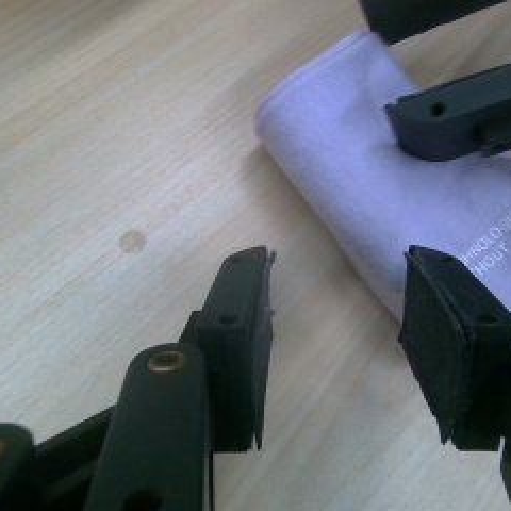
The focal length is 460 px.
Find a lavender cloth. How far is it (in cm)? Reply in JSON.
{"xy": [392, 201], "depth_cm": 11.5}
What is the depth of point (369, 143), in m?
0.117
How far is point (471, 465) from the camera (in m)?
0.135
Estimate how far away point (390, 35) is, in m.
0.123
